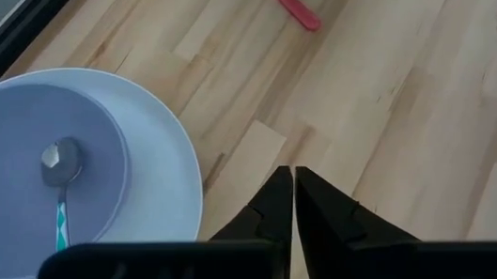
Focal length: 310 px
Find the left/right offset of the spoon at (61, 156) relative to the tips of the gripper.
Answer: 200 millimetres left
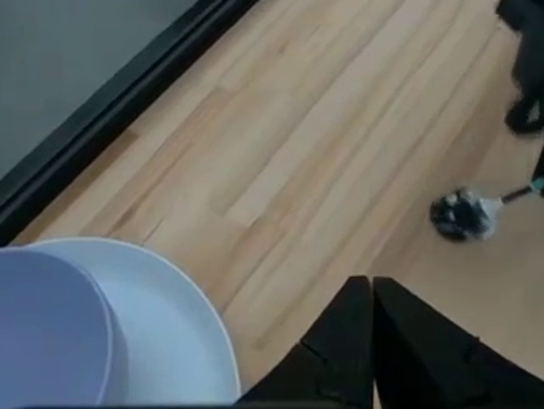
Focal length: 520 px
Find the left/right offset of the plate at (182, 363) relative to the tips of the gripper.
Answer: 99 millimetres left
